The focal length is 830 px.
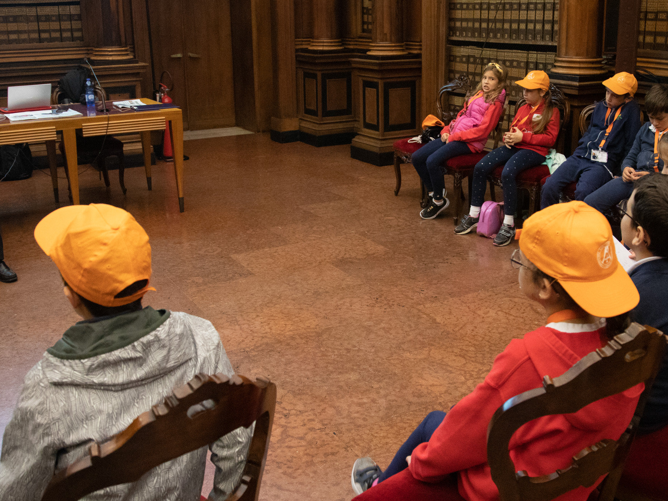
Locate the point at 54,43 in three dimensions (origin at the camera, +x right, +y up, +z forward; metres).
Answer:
(-2.53, 1.88, 7.70)

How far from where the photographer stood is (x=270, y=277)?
448cm

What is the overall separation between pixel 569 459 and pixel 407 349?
1.96m

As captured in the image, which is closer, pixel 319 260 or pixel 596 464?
pixel 596 464

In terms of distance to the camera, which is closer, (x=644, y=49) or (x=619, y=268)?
(x=619, y=268)

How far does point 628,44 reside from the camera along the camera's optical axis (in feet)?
15.4

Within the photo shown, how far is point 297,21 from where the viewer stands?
8419 mm

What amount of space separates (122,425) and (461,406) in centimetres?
64

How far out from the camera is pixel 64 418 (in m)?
1.43

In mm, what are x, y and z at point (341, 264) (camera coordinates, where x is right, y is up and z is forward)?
(42, -78, 4652)

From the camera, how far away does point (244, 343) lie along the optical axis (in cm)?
365

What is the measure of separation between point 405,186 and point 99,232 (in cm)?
512

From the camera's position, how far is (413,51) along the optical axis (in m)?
7.45

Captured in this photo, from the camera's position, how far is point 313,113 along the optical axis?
27.2 ft

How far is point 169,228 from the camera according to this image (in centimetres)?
547

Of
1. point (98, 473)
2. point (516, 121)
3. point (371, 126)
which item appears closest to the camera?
point (98, 473)

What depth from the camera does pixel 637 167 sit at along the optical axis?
14.3 ft

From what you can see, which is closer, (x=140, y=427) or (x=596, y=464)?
(x=140, y=427)

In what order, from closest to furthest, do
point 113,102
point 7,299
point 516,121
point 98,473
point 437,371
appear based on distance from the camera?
1. point 98,473
2. point 437,371
3. point 7,299
4. point 516,121
5. point 113,102

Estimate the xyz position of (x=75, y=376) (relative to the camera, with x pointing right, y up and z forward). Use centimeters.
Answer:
(-44, -21, 143)

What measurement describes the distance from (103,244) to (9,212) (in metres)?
4.85

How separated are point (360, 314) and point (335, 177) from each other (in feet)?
10.00

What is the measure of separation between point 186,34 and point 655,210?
7.46 meters
